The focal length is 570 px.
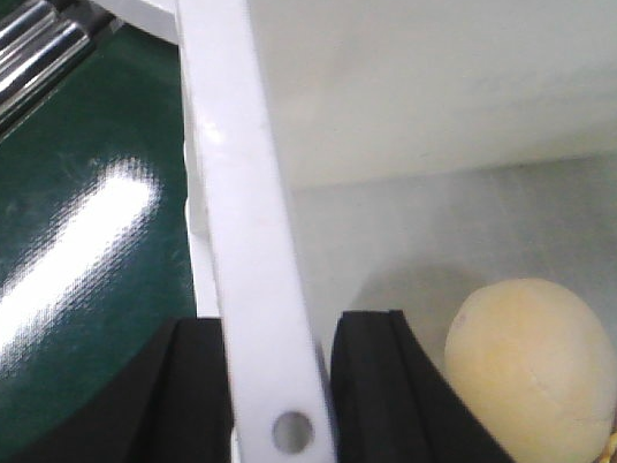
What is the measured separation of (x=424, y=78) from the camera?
0.227 m

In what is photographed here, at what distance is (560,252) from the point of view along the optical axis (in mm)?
366

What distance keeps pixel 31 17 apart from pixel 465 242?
36.4cm

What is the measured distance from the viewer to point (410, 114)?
26.7 cm

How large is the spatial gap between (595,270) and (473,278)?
8.3cm

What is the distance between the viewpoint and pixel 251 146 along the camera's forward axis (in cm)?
10.3

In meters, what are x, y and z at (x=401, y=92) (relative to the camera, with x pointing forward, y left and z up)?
(0.238, -0.039, 0.058)

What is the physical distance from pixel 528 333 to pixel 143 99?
31.3 cm

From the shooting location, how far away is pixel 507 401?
243 mm

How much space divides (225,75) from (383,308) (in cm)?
24.1

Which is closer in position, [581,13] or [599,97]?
[581,13]

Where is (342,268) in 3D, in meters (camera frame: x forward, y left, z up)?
(0.337, -0.020, -0.022)

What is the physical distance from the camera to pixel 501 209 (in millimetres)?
372

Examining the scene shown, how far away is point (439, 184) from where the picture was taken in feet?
1.205

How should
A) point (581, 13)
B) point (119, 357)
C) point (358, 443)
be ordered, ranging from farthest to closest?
1. point (119, 357)
2. point (581, 13)
3. point (358, 443)

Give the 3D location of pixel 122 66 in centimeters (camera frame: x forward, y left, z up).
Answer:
(42.9, 14.4, 12.8)

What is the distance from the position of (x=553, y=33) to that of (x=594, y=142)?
7.14 inches

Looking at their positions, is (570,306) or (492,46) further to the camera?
(570,306)

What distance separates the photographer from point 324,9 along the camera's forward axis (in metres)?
0.180

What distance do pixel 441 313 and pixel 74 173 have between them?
26.3 centimetres

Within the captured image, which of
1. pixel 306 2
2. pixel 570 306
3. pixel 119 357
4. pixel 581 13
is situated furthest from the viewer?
pixel 119 357

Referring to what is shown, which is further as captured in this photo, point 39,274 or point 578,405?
point 39,274

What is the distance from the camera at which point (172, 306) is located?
0.357 meters
